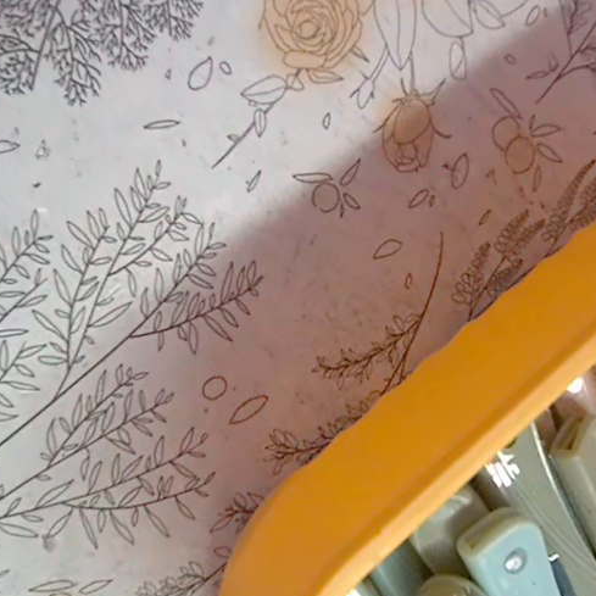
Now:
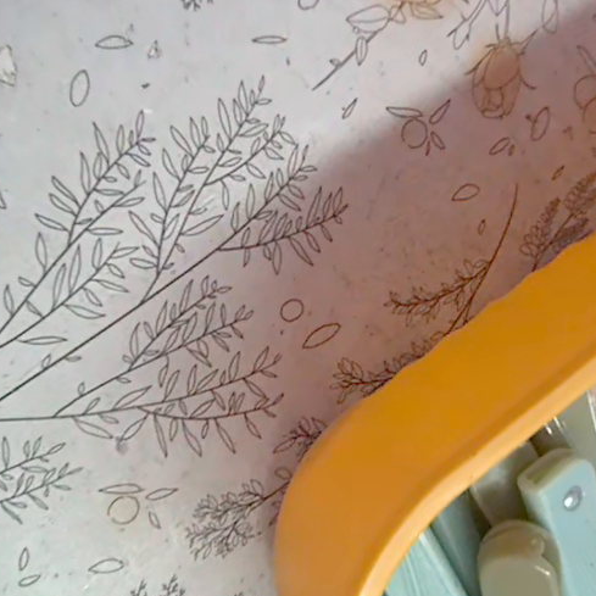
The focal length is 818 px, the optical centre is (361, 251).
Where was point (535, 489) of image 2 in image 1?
[473, 552]
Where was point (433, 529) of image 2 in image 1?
out of view
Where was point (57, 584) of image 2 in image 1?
out of view
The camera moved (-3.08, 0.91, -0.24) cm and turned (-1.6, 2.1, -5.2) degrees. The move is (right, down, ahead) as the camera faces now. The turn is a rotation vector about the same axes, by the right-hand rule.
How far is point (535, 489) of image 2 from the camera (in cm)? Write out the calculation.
Same point in image 1: (473, 552)
Lens distortion: small, but non-square pixels can throw off triangulation
Estimated depth ≈ 22.2 cm
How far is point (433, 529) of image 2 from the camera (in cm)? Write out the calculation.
Same point in image 1: out of view, so can't triangulate
Estimated depth ≈ 22.6 cm
